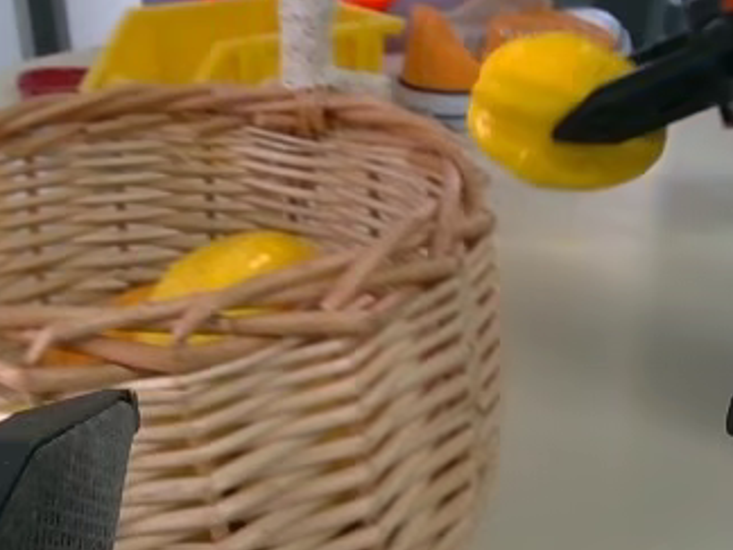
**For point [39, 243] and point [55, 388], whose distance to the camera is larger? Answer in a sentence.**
As for point [39, 243] and point [55, 388], the farther away is point [39, 243].

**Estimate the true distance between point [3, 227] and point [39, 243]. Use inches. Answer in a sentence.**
Point [3, 227] and point [39, 243] are 0.6 inches apart.

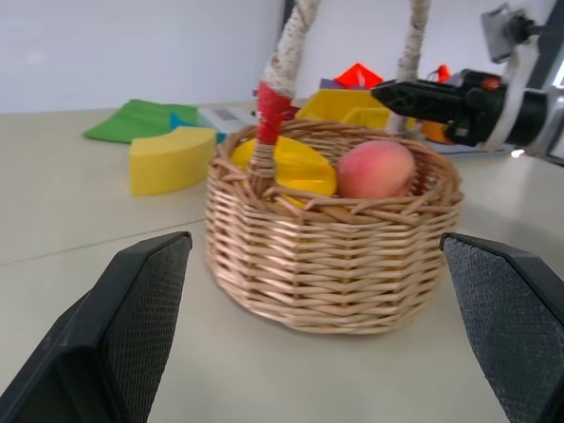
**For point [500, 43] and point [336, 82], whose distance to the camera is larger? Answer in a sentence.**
As for point [500, 43] and point [336, 82], the farther away is point [336, 82].

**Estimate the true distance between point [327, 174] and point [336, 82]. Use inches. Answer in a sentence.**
Point [327, 174] and point [336, 82] are 22.2 inches apart.

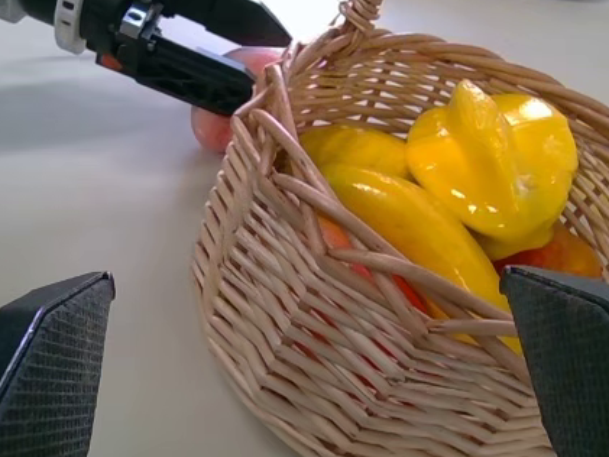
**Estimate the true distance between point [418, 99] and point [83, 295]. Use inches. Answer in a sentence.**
Point [418, 99] and point [83, 295] are 9.7 inches apart.

